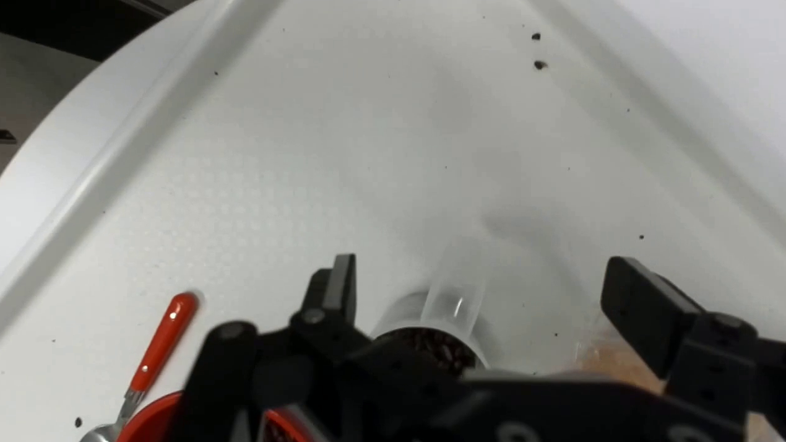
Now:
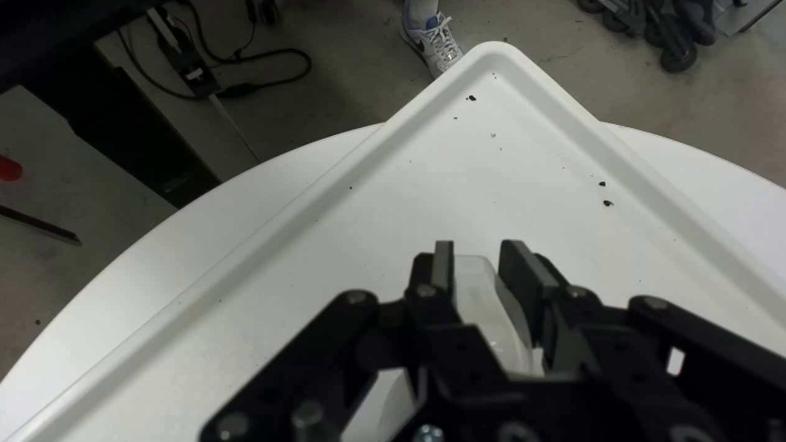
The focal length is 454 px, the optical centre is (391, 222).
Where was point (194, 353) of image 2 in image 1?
[80, 263]
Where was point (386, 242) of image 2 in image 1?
[254, 137]
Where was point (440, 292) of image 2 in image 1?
on the gripper
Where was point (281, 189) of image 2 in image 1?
[131, 78]
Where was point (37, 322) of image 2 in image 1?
hidden
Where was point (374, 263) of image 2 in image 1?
[243, 162]
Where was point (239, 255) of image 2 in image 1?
[94, 165]
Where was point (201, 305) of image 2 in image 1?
[70, 219]
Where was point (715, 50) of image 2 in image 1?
out of view
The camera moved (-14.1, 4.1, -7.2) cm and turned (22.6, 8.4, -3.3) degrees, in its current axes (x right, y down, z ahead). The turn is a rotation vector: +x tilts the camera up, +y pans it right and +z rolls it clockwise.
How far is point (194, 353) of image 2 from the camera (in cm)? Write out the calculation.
Same point in image 1: (80, 263)
Lens distortion: small
Without the rotation = (80, 263) rotated by (-22.6, -8.4, 3.3) degrees = (-89, 455)
Shift in x = -89 - 194 = -283 px
Pixels from centre = -89 - 391 = -480 px
Depth = (focal length * move right - pixels from centre * move ahead) / shift = (454 * (-14.1) - (-480) * (-7.2)) / (-283) = (-6401.4 - 3456) / (-283) = -9857.4 / (-283) = 34.8 cm
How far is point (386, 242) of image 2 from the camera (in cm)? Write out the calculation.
Same point in image 1: (254, 137)
Lens distortion: small
Without the rotation = (254, 137) rotated by (-22.6, -8.4, 3.3) degrees = (177, 309)
Shift in x = 177 - 386 = -209 px
Pixels from centre = 177 - 391 = -214 px
Depth = (focal length * move right - pixels from centre * move ahead) / shift = (454 * (-14.1) - (-214) * (-7.2)) / (-209) = (-6401.4 - 1540.8) / (-209) = -7942.2 / (-209) = 38.0 cm
